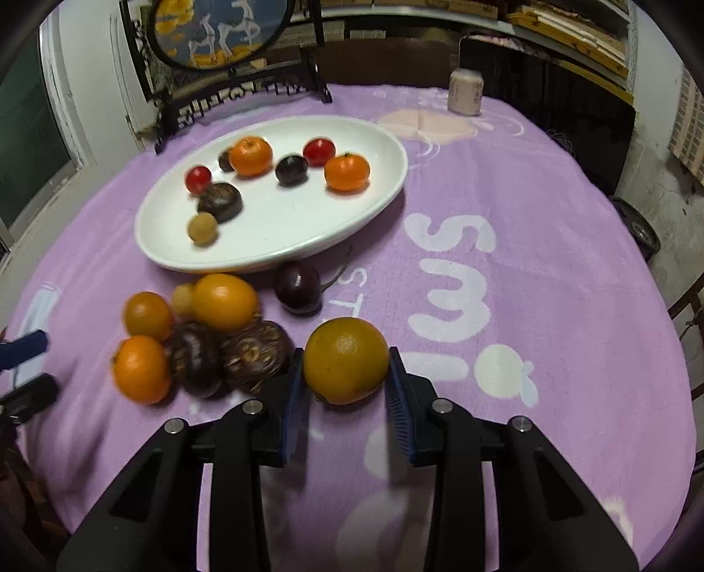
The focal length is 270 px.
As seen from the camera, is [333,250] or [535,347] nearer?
[535,347]

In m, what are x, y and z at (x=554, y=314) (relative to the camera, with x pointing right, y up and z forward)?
(0.136, -0.018, 0.141)

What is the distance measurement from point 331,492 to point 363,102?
571 millimetres

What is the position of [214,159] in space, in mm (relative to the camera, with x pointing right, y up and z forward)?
(-163, 156, 273)

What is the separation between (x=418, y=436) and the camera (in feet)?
0.228

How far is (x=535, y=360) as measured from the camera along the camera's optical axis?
0.125 m

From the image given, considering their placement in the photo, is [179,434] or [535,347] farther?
[535,347]

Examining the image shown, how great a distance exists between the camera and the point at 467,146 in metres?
0.289

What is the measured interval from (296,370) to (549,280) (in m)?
0.180

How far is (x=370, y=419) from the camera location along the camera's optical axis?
12.0 cm

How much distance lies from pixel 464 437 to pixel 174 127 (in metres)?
0.705

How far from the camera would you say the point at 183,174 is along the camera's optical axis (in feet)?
0.817

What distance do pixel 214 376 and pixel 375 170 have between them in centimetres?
20.9

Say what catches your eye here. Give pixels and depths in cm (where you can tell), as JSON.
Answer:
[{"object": "tangerine", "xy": [141, 368], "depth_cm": 10.5}, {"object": "dark plum", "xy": [298, 287], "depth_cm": 14.7}, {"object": "white plate", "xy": [379, 132], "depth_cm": 24.4}, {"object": "small can", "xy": [465, 91], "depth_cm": 35.7}, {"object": "chair", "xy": [691, 308]}]

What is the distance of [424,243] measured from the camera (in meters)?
0.189

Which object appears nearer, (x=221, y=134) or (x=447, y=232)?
(x=447, y=232)

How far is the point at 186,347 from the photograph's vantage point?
0.113 meters

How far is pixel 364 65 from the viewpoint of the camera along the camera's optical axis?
0.865 meters
